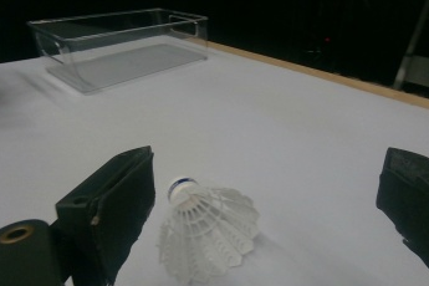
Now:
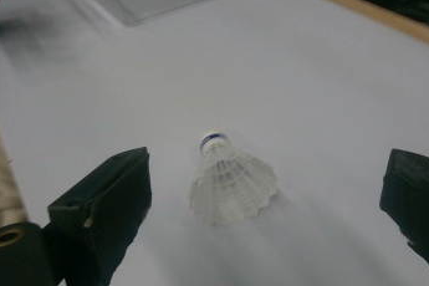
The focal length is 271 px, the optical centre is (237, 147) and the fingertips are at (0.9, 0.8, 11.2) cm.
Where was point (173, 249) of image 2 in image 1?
out of view
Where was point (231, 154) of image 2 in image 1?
[205, 188]
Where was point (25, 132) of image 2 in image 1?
out of view
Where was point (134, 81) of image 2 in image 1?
[92, 140]
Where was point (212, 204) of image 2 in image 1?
[187, 258]
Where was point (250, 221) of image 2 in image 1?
[234, 272]
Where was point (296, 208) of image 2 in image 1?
[282, 249]
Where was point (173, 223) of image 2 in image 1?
out of view
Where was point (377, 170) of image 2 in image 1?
[357, 200]
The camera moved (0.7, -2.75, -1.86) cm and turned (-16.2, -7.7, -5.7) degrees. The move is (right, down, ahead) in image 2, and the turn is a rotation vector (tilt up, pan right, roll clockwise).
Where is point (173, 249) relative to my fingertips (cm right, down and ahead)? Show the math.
Same point in image 1: out of view, so can't triangulate
Depth by eye ≈ 19.6 cm
Right of the camera = (x - centre x) × depth / focal length = (173 - 237) × 19.6 / 271 = -4.6 cm
Down from the camera = (y - centre y) × depth / focal length = (249 - 147) × 19.6 / 271 = 7.4 cm
Offset = (right, down, depth) - fingertips = (-4.6, 7.4, 19.6) - (0.9, 0.8, 11.2) = (-5.5, 6.6, 8.4) cm
Would closing now pinch that exact spot? no
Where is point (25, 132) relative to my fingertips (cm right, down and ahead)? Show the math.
Same point in image 1: out of view, so can't triangulate
Depth by eye ≈ 26.3 cm
Right of the camera ≈ -20.8 cm
Down from the camera ≈ -1.5 cm
Offset = (right, down, depth) - fingertips = (-20.8, -1.5, 26.3) - (0.9, 0.8, 11.2) = (-21.7, -2.3, 15.1) cm
Would closing now pinch that exact spot? no
